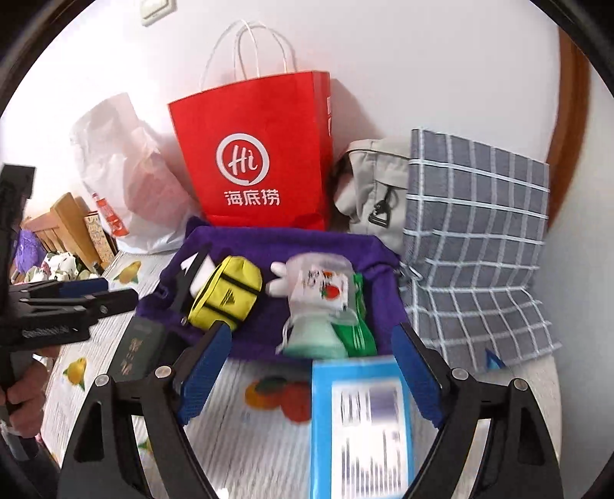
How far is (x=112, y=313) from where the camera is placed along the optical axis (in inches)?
4.94

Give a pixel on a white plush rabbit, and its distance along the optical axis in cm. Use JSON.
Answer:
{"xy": [278, 287], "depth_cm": 32.3}

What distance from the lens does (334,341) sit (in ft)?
0.712

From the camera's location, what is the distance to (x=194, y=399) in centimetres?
6.7

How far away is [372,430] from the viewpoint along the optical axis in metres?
0.156

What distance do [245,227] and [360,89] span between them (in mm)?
307

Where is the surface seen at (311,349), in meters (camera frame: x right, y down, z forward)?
(-0.001, 0.084, 0.215)

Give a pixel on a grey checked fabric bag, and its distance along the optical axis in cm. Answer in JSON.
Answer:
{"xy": [476, 238], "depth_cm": 26.3}

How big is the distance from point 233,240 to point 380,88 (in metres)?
0.362

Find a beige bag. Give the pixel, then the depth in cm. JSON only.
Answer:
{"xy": [374, 192], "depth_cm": 33.2}

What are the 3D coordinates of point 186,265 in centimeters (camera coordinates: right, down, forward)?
(-20.1, 0.6, 34.4)

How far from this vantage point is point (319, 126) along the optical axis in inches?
10.92

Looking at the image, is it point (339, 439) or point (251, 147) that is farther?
point (251, 147)

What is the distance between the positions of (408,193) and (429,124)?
19.4cm

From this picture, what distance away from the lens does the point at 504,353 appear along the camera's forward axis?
0.684 ft

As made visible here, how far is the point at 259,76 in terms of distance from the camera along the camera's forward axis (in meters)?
0.306

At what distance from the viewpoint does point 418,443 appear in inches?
7.04

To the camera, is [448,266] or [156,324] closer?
[156,324]

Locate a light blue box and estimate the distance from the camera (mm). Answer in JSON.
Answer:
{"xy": [360, 426], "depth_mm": 160}

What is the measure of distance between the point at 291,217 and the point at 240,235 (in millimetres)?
96
